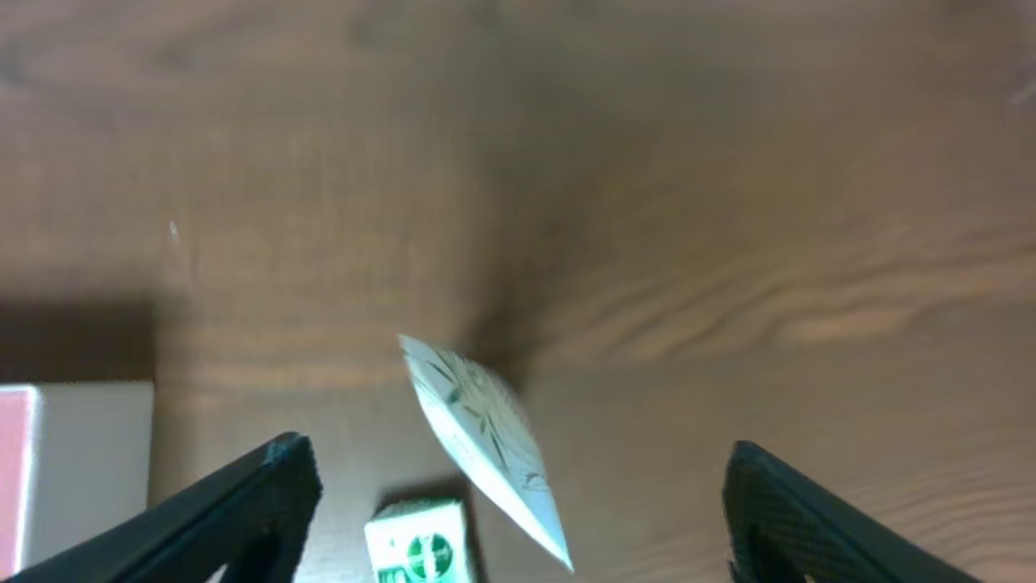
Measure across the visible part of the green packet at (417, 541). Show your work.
True size ≈ 5.6 cm
Edges: (368, 541), (465, 541)
Apparent size = 465 − 368 = 97 px
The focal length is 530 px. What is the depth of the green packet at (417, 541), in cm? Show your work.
Depth = focal length × true size / apparent size = 530 × 5.6 / 97 = 30.6 cm
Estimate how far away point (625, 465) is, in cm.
34.6
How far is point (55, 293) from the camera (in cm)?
33.4
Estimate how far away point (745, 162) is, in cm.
39.0
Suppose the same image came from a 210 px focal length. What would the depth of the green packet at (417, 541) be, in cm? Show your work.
Depth = focal length × true size / apparent size = 210 × 5.6 / 97 = 12.1 cm
